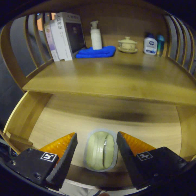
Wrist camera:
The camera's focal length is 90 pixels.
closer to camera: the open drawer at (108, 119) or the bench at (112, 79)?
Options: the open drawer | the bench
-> the bench
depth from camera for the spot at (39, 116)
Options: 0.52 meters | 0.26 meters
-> 0.26 meters
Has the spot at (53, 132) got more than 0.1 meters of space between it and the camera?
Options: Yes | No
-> Yes
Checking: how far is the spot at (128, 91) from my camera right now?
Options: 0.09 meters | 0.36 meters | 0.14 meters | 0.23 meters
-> 0.14 meters
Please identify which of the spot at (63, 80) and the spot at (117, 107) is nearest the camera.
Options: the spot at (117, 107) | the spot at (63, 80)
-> the spot at (63, 80)
